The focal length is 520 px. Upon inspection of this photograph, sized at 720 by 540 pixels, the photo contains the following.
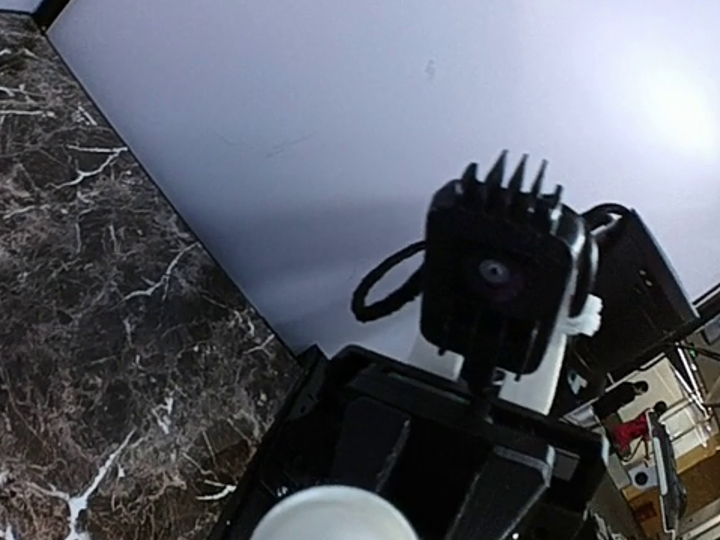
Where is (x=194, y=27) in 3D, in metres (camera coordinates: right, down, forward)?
(-0.241, -0.364, 0.686)

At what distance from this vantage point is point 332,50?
0.667m

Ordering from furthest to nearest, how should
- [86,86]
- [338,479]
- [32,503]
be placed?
[86,86] → [32,503] → [338,479]

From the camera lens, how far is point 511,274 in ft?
0.399

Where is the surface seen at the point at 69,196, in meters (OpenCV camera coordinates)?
(-0.328, -0.086, 0.519)

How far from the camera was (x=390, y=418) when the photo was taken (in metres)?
0.150

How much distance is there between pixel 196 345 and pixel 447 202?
1.661 feet

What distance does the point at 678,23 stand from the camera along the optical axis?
566mm

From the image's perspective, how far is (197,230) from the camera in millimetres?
780

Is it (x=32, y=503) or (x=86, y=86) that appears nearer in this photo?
(x=32, y=503)

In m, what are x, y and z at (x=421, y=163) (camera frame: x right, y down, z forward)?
(0.085, -0.145, 0.694)

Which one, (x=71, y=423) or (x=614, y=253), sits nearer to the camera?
(x=614, y=253)

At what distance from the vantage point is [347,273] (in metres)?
0.760

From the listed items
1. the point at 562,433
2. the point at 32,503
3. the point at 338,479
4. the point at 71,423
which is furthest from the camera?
the point at 71,423

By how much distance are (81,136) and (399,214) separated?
449mm

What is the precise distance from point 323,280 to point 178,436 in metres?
0.360

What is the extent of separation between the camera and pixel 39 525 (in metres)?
0.290

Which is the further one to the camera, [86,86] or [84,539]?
[86,86]

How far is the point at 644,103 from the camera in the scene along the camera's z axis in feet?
2.006

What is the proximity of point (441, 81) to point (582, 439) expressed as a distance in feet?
1.935

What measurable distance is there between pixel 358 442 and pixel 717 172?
0.725 m

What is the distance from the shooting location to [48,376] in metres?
0.375

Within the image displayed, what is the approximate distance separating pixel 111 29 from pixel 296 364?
610 millimetres
